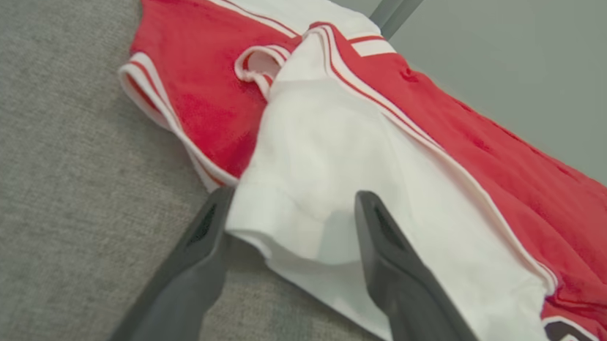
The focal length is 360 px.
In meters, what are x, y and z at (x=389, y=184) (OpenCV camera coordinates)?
(0.029, 0.005, 0.125)

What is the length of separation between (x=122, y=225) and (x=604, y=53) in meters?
0.86

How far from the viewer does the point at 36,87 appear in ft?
0.33

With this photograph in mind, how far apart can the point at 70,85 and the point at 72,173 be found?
0.03 metres

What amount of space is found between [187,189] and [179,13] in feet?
0.28

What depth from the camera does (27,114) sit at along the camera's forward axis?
0.308ft

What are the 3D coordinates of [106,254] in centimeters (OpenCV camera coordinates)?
(-4.9, 2.1, 8.5)

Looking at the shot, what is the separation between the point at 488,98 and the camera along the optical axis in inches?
29.17

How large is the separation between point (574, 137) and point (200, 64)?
0.96m

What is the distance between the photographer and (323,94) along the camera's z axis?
13.8 cm

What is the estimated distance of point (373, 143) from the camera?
131mm

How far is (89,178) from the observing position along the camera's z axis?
9.3cm

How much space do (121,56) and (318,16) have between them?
0.489ft

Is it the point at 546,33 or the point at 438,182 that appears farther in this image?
the point at 546,33

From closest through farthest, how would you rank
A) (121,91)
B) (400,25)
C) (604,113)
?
(121,91), (400,25), (604,113)

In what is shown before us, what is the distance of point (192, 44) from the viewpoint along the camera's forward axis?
145 mm

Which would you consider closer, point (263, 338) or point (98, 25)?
point (263, 338)

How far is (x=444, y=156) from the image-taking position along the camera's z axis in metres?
0.16

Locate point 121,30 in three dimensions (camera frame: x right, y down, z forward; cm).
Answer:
(-6.8, -5.3, 13.1)

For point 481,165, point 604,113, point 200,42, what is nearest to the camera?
point 200,42

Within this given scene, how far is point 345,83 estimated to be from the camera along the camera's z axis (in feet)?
0.55

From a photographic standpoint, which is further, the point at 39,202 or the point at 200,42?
the point at 200,42

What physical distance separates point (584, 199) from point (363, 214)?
0.954 feet
